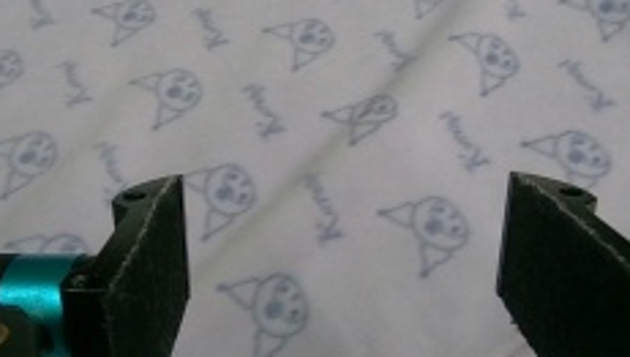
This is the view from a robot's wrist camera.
Give me the range from the camera to pixel x=222, y=320. 18.5 centimetres
Does pixel x=557, y=227 or pixel x=77, y=173 sit farther from the camera? pixel x=77, y=173
Out of pixel x=364, y=25 and pixel x=102, y=309, which one is the farther away? pixel x=364, y=25
